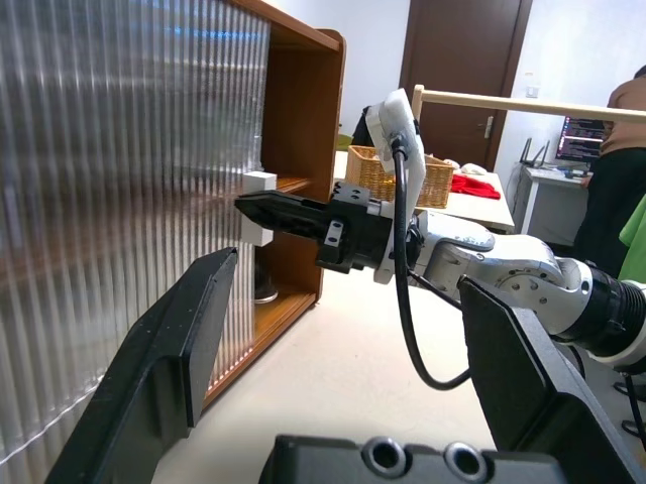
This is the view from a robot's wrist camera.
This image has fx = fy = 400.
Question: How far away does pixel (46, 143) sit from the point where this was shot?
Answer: 153 millimeters.

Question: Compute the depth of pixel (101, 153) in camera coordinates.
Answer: Close to 177 millimeters.

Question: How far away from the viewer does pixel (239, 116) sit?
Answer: 267 millimeters.

